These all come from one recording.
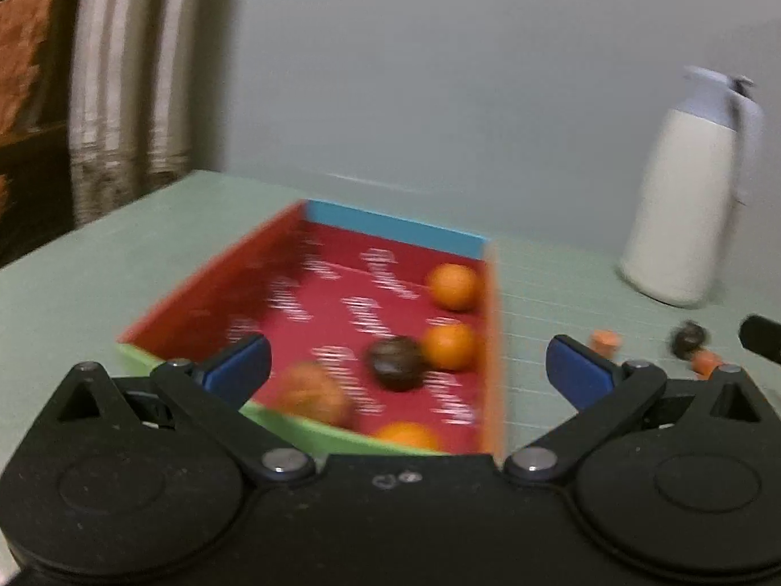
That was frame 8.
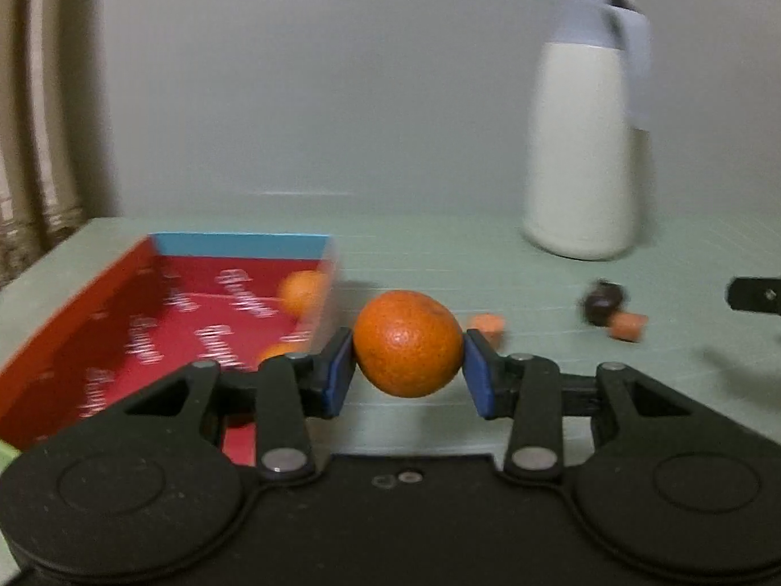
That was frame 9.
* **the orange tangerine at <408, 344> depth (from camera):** 12.9 cm.
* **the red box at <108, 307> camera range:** 24.3 cm.
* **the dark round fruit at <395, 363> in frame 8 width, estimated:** 3.3 cm.
